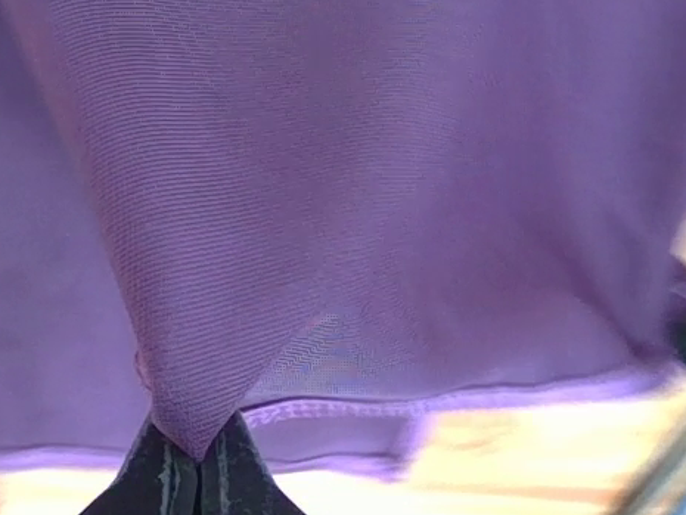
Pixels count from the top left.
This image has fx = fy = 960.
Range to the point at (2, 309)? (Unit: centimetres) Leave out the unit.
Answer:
24.2
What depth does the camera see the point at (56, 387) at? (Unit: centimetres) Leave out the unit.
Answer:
26.1
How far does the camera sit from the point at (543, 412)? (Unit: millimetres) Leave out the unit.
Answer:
395
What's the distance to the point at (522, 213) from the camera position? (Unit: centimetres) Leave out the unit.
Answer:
26.7
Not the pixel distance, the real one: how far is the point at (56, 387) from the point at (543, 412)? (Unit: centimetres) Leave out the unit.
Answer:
21.0
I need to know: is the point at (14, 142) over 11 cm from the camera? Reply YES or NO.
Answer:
YES
